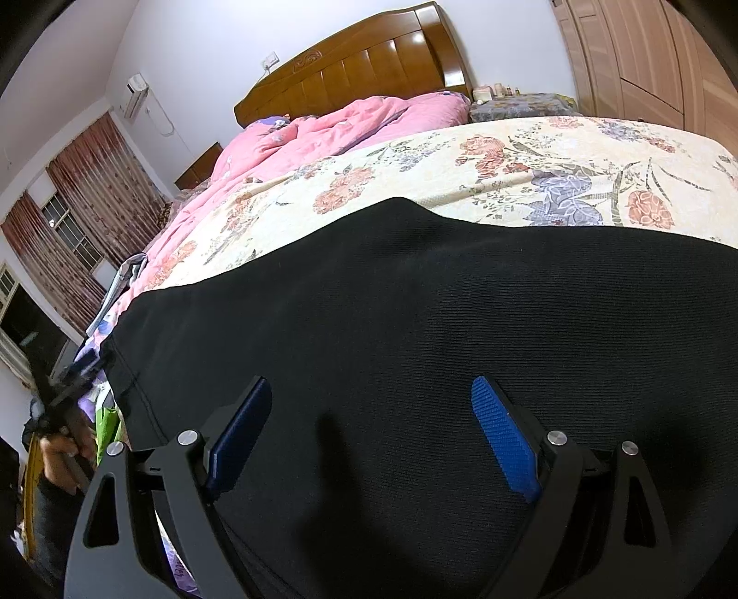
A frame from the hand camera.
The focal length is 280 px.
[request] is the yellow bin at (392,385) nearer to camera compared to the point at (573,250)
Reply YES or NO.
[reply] I can't answer that: there isn't a yellow bin in the photo.
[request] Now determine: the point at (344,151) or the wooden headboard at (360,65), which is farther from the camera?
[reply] the wooden headboard at (360,65)
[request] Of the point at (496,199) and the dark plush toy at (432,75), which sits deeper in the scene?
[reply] No dark plush toy in view, so I can't say.
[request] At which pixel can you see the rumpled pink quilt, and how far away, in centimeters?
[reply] (323,125), 122.8 centimetres
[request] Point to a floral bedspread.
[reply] (531,152)
